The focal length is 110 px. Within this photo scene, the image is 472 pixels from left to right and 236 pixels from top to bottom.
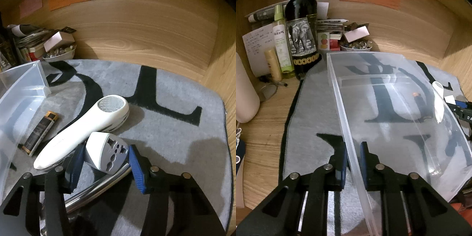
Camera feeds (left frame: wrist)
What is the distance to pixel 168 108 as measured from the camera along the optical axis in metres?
0.186

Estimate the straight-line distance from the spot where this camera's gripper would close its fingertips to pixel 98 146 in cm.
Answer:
3.2

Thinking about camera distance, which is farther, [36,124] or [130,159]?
[36,124]

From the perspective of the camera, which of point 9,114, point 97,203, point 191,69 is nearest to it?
point 97,203

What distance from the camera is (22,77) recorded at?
0.113 metres

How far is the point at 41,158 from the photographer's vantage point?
105 mm

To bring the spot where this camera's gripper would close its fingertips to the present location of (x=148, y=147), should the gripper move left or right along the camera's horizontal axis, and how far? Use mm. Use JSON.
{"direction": "right", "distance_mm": 54}

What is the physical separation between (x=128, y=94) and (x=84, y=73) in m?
0.122

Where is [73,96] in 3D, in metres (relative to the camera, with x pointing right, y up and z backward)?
(-0.082, 0.040, -0.193)

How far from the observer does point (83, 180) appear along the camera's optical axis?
0.357 feet

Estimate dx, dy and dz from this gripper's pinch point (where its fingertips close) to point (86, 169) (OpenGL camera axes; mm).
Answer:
(-23, -21, 10)

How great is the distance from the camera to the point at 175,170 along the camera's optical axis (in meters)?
0.120

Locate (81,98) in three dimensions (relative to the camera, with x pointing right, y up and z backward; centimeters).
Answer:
(-6.5, 3.6, -19.1)

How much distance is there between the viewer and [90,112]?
133 mm

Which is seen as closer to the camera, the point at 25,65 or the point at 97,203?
the point at 97,203

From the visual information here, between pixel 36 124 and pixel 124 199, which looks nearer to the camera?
pixel 124 199

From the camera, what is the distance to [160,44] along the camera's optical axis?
25.0 cm

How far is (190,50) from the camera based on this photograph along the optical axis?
228mm

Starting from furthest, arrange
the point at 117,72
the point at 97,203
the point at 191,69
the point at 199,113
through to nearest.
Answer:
1. the point at 191,69
2. the point at 117,72
3. the point at 199,113
4. the point at 97,203

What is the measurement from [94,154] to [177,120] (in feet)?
0.478

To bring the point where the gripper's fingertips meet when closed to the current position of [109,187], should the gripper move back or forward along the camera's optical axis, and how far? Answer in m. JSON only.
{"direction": "back", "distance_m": 0.026}

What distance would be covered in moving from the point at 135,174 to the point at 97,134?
5.4 cm

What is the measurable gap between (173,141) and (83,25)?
14.88 inches

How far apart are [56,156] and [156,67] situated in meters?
0.342

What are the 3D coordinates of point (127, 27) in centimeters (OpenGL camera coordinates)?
(3.4, 25.0, -23.5)

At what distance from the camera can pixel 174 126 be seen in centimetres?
16.3

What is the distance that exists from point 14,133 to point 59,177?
0.159m
